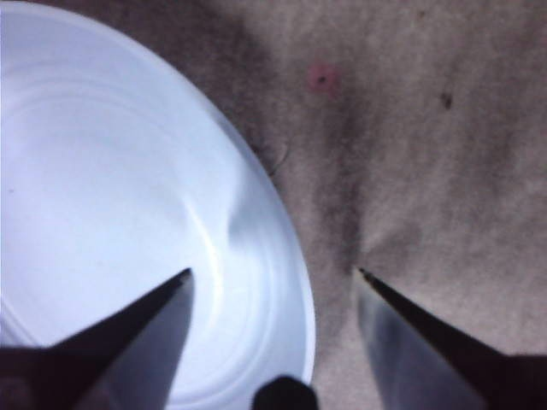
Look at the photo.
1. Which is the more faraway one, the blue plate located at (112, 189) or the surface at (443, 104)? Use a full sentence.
Of the blue plate located at (112, 189) and the surface at (443, 104), the more remote from the camera is the blue plate located at (112, 189).
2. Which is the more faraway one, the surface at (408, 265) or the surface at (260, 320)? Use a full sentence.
Of the surface at (408, 265) and the surface at (260, 320), the more remote from the camera is the surface at (260, 320).
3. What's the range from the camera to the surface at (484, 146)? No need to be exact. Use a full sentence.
The camera sees the surface at (484, 146) at a depth of 0.12 metres.
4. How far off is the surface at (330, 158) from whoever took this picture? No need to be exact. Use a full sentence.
In camera coordinates, the surface at (330, 158) has a depth of 0.13 metres.
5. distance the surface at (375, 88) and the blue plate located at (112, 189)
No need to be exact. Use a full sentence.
The blue plate located at (112, 189) lies at a distance from the surface at (375, 88) of about 0.11 metres.
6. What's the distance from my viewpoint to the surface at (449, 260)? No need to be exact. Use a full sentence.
The z-distance from the camera to the surface at (449, 260) is 0.13 metres.
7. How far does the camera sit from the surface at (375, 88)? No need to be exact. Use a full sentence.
The distance between the lens and the surface at (375, 88) is 0.12 metres.
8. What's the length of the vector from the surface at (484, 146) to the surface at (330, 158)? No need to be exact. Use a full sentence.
The distance from the surface at (484, 146) to the surface at (330, 158) is 0.05 metres.
